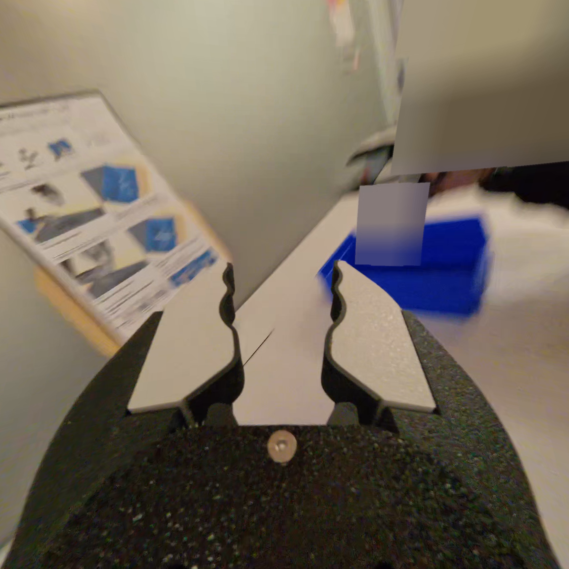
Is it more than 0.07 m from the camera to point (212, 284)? yes
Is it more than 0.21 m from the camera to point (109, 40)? yes
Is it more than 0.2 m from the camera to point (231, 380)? no
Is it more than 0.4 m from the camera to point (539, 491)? no
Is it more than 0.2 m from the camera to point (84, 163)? yes
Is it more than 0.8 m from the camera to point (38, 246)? no
